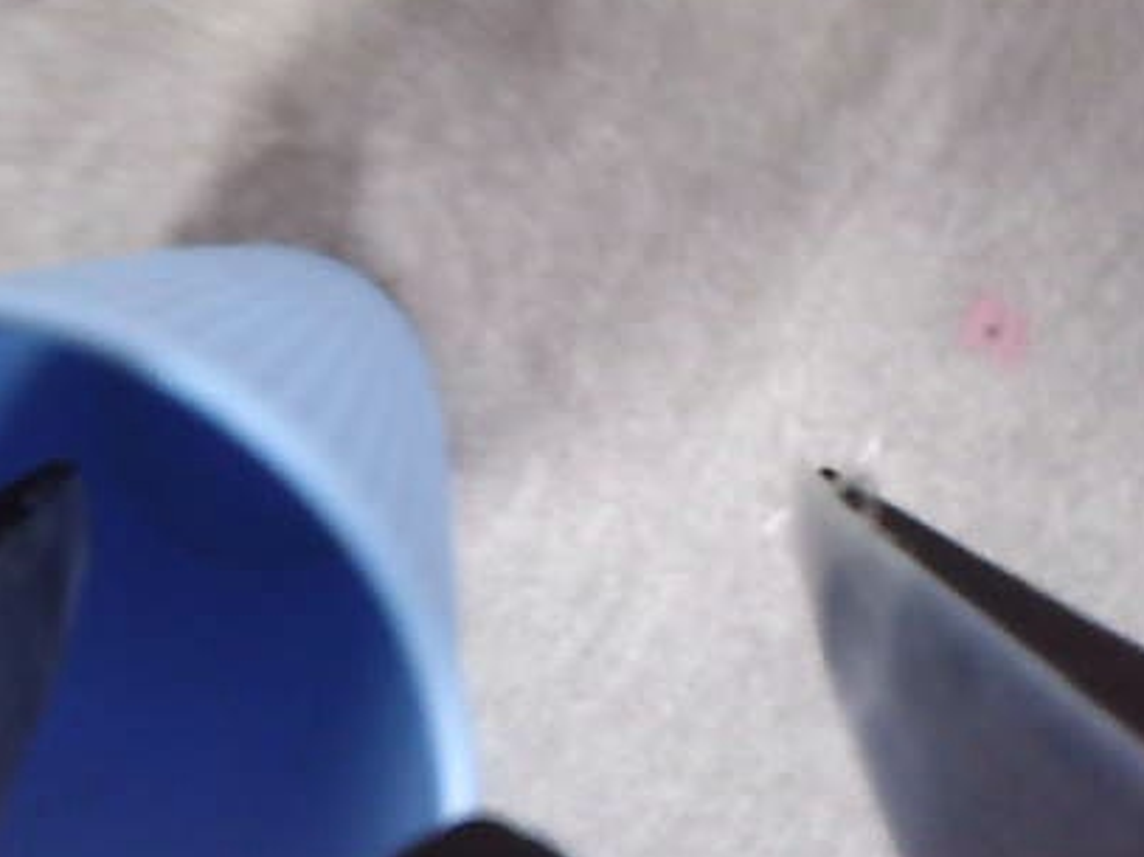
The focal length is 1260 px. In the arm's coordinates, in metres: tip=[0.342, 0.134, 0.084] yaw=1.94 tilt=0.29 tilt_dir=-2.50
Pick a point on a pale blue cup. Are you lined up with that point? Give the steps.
Pale blue cup: pixel (257, 731)
Where the gripper would land: (462, 496)
Gap right in the image ≈ -0.029 m
Gap up in the image ≈ -0.042 m
Image right, in the arm's axes = (cos(yaw), sin(yaw)) = (cos(1.94), sin(1.94)) = (-0.361, 0.933)
Image up, in the arm's axes = (-sin(yaw), cos(yaw)) = (-0.933, -0.361)
Move = gap right × image right + gap up × image up = -0.029 × (-0.361, 0.933) + (-0.042) × (-0.933, -0.361) = (0.050, -0.012) m
New position = tip + move = (0.342, 0.134) + (0.050, -0.012) = (0.392, 0.122) m
Length of the move = √(0.050² + (-0.012)²) = 0.051 m
Lined up (within 0.02 m)? 0.051 ≥ 0.02, so no
